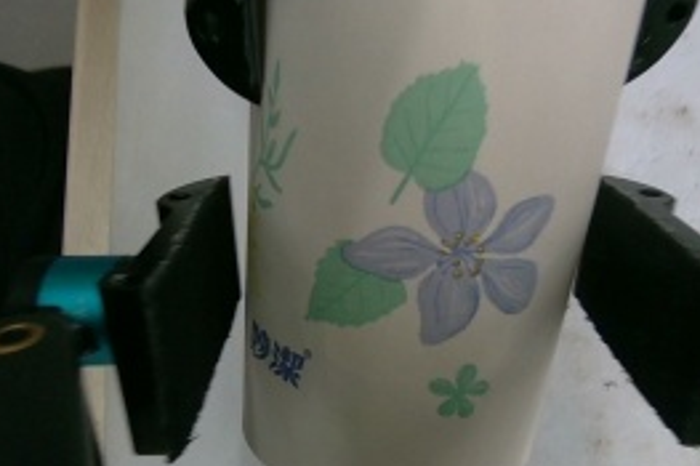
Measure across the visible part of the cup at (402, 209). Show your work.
Physical size ≈ 4.5 cm
Endpoints: (252, 198), (586, 224)
Apparent size = √((586 − 252)² + (224 − 198)²) = 335 px
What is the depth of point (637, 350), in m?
0.084
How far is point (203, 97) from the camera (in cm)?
19.6
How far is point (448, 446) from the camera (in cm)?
7.8
